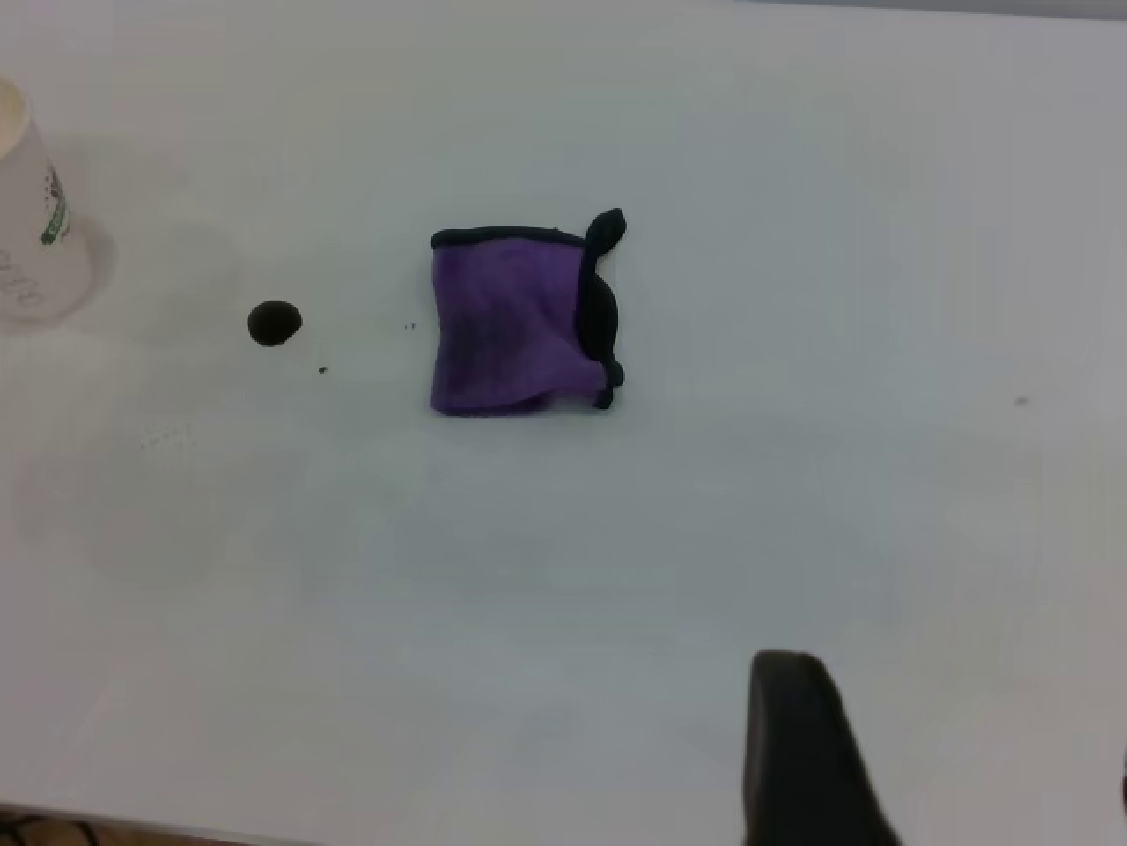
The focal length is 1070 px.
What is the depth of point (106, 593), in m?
0.52
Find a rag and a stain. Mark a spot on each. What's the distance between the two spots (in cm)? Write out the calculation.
Rag: at (520, 321), depth ≈ 57.3 cm
Stain: at (273, 321), depth ≈ 60.3 cm
Difference across the image ≈ 13.9 cm
Depth difference = 60.3 - 57.3 = 3.0 cm
Distance = sqrt(difference across the image^2 + depth difference^2) = sqrt(13.9^2 + 3.0^2) = 14.2 cm
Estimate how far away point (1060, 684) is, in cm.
47.2
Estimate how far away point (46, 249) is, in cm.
57.4
